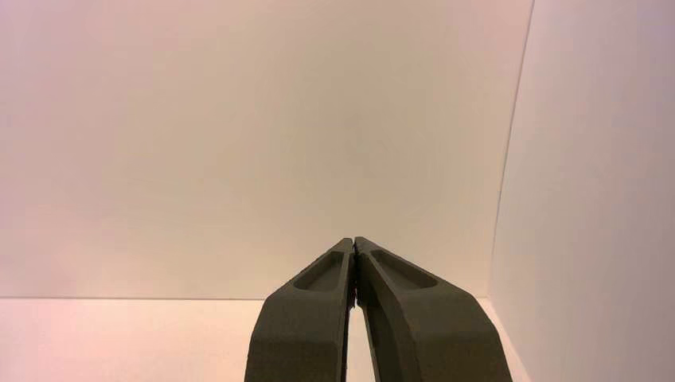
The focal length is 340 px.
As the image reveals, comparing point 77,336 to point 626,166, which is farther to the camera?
point 77,336

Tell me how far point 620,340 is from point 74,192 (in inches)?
33.06

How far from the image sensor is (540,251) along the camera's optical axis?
0.486m

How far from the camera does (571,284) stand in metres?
0.428

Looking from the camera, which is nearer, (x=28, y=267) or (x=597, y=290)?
(x=597, y=290)

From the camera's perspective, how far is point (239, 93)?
53.7 cm

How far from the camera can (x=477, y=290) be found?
2.130 feet

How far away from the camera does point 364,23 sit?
1.628 feet

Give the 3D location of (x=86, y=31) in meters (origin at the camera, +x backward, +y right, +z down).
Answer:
(-0.520, -0.381, -0.251)

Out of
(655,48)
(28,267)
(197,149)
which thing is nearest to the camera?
(655,48)

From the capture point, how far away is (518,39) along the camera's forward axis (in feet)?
1.647

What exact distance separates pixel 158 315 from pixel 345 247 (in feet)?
2.205

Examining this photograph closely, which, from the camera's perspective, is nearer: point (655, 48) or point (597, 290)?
point (655, 48)

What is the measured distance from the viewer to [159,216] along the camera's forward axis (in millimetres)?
623

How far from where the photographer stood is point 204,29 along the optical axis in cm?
50.9

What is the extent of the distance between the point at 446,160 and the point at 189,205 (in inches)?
18.05

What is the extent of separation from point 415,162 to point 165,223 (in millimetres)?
465

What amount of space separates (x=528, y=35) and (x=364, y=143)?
0.949 ft

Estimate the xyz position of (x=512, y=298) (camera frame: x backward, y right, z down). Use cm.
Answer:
(-55.9, 29.9, 17.5)

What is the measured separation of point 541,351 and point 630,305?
0.179m

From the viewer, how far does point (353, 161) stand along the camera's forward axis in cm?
56.8

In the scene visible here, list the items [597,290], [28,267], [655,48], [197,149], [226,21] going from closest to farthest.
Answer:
[655,48], [597,290], [226,21], [197,149], [28,267]

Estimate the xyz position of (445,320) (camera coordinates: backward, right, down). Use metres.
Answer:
(-0.072, 0.024, 0.027)
